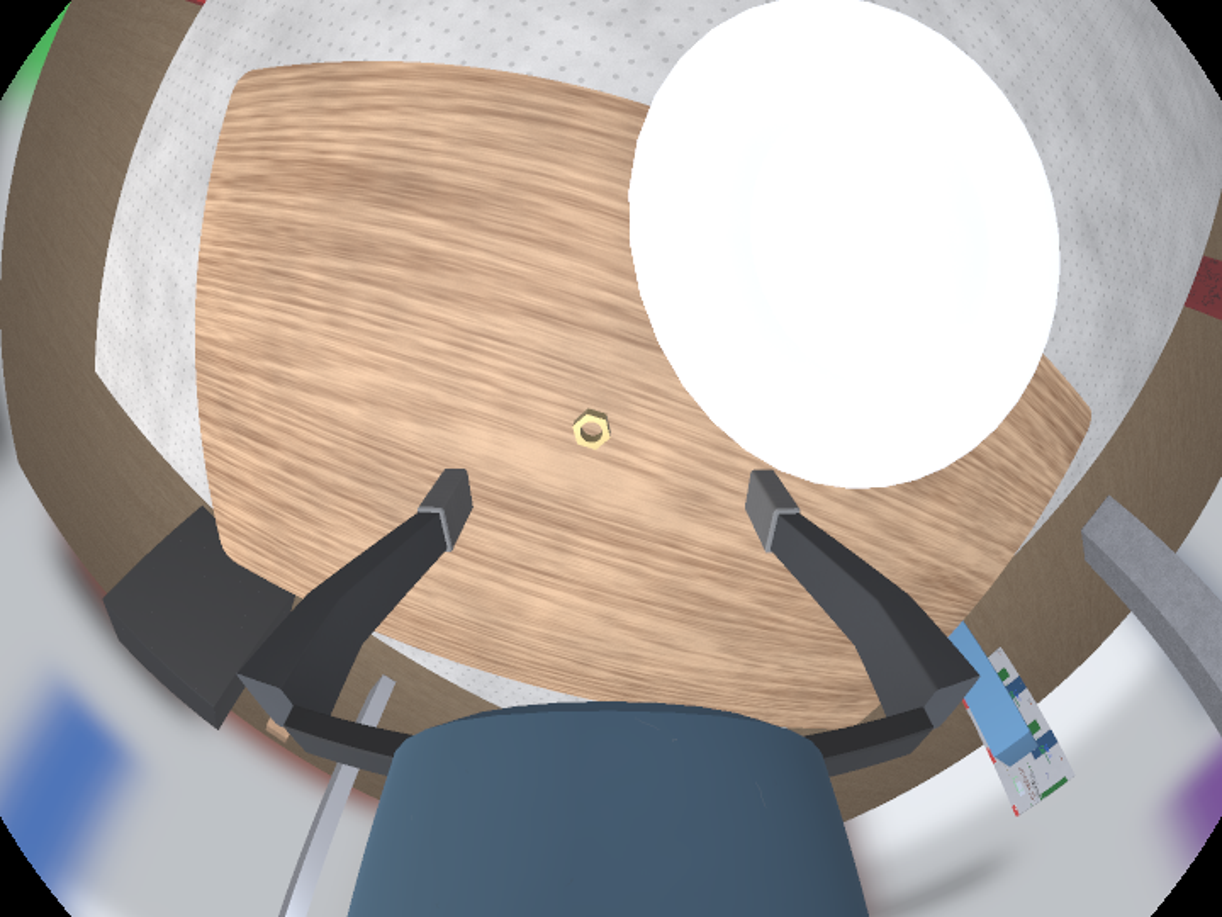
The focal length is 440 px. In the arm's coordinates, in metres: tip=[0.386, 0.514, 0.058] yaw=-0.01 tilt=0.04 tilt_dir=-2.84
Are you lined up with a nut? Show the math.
Nut: pixel (591, 438)
Going straight down, the gripper lands at: (615, 416)
Error right in the picture ≈ -0.011 m
Error up in the picture ≈ -0.010 m
Picture right, in the arm's axes = (cos(yaw), sin(yaw)) = (cos(-0.01), sin(-0.01)) = (1.000, -0.010)
Picture up, in the arm's axes = (-sin(yaw), cos(yaw)) = (0.010, 1.000)
Move = error right × picture right + error up × picture up = -0.011 × (1.000, -0.010) + (-0.010) × (0.010, 1.000) = (-0.011, -0.010) m
New position = tip + move = (0.386, 0.514) + (-0.011, -0.010) = (0.375, 0.504) m
Distance to move = √((-0.011)² + (-0.010)²) = 0.015 m
Lined up (within 0.02 m)? 0.015 < 0.02, so yes
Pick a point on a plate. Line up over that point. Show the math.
Plate: pixel (844, 240)
Going straight down, the gripper lands at: (615, 416)
Error right in the picture ≈ 0.104 m
Error up in the picture ≈ 0.092 m
Picture right, in the arm's axes = (cos(yaw), sin(yaw)) = (cos(-0.01), sin(-0.01)) = (1.000, -0.010)
Picture up, in the arm's axes = (-sin(yaw), cos(yaw)) = (0.010, 1.000)
Move = error right × picture right + error up × picture up = 0.104 × (1.000, -0.010) + 0.092 × (0.010, 1.000) = (0.105, 0.091) m
New position = tip + move = (0.386, 0.514) + (0.105, 0.091) = (0.491, 0.605) m
Distance to move = √(0.105² + 0.091²) = 0.139 m
Lined up to begin with (within 0.02 m)? 0.139 ≥ 0.02, so no
